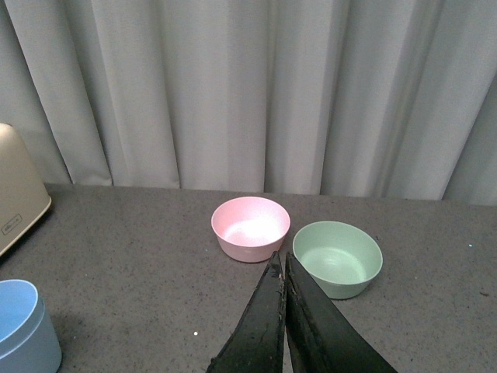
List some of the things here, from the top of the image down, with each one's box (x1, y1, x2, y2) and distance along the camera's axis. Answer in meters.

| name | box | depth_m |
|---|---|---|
| gray curtain | [0, 0, 497, 204] | 0.526 |
| beige plastic appliance | [0, 123, 51, 256] | 0.493 |
| pink bowl | [211, 197, 290, 263] | 0.525 |
| green bowl | [293, 221, 383, 299] | 0.464 |
| light blue cup | [0, 280, 61, 373] | 0.275 |

